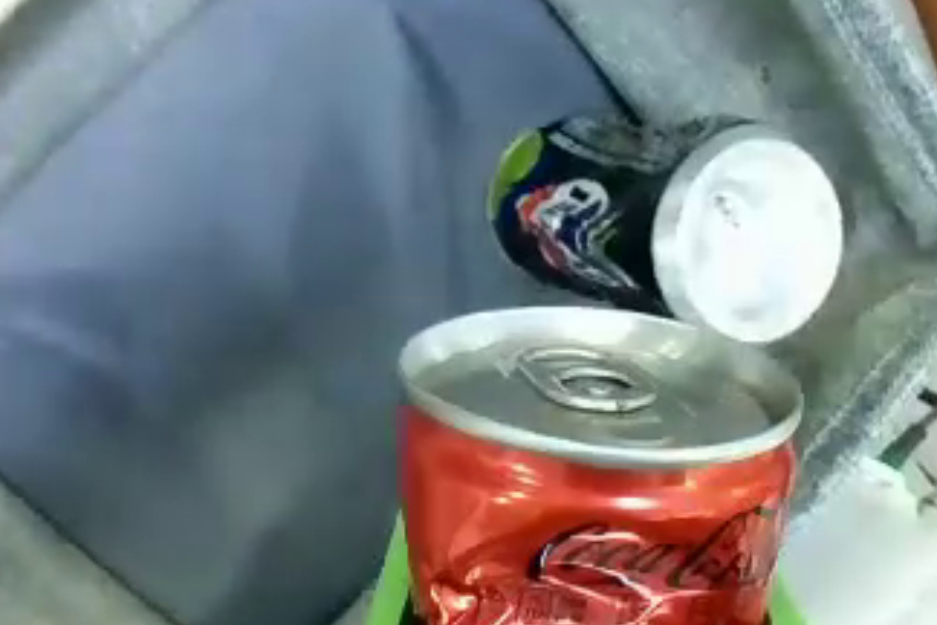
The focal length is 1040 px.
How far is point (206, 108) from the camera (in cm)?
30.0
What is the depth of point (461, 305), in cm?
34.5
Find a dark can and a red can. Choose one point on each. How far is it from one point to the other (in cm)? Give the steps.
Dark can: pixel (704, 224), depth ≈ 26.1 cm
Red can: pixel (600, 464), depth ≈ 11.2 cm
Offset in the image plane ≈ 6.0 cm
Depth offset = 26.1 − 11.2 = 14.9 cm
Total distance = √(offset in the image plane² + depth offset²) = √(6.0² + 14.9²) = 16.1 cm
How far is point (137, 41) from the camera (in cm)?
28.5
